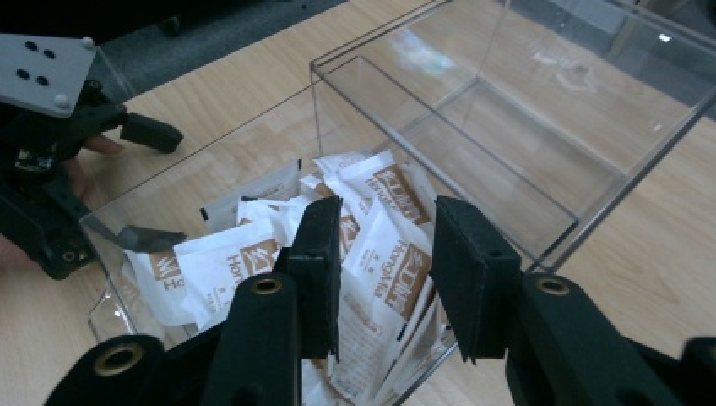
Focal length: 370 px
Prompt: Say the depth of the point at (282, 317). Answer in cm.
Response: 6 cm

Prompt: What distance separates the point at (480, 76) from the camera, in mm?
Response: 350 mm

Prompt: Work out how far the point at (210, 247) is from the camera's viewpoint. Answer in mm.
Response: 187 mm

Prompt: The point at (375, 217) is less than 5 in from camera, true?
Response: nope

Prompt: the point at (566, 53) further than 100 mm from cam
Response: yep

